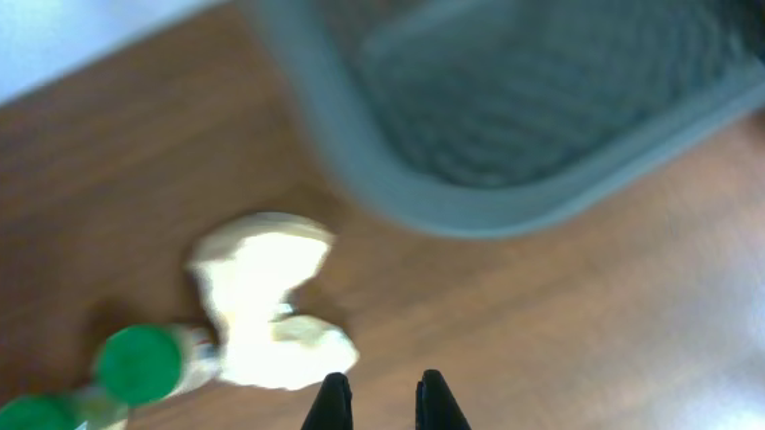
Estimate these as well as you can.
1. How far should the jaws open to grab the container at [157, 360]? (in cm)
~6.3 cm.
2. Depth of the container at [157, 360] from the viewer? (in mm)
~362 mm.
